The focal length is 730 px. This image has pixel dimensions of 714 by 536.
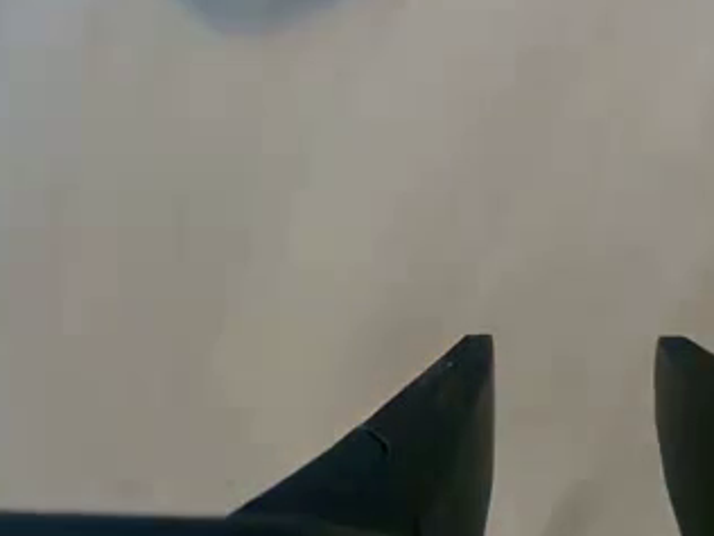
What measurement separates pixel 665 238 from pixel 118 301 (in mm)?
133

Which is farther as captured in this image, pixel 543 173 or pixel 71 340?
pixel 71 340

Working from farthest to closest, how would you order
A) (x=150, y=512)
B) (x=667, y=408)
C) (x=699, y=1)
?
1. (x=150, y=512)
2. (x=699, y=1)
3. (x=667, y=408)

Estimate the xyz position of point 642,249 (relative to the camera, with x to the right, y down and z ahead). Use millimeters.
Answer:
(66, -4, 162)

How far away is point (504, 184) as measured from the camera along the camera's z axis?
169 millimetres

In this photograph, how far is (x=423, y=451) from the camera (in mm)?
70

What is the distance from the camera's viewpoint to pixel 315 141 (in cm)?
18.0

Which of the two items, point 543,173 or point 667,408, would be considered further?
point 543,173

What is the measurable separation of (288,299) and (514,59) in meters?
0.08

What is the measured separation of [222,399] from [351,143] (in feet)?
0.23

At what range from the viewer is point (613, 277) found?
0.16 meters

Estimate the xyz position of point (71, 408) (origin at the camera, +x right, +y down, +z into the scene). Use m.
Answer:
(-0.069, 0.034, 0.196)

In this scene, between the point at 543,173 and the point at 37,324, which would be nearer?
the point at 543,173

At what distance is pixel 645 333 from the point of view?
162mm

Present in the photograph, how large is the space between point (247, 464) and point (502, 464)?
0.203 feet

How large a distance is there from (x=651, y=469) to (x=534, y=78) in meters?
0.10

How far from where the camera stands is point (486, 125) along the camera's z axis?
0.17 m

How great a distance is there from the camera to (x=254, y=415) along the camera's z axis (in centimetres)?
18.5

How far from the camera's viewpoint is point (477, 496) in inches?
3.33

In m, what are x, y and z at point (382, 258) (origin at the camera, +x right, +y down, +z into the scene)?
(0.007, -0.002, 0.177)

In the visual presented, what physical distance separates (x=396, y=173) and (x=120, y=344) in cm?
8.0

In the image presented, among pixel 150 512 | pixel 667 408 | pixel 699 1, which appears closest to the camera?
pixel 667 408

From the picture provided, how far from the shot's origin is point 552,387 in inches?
6.59
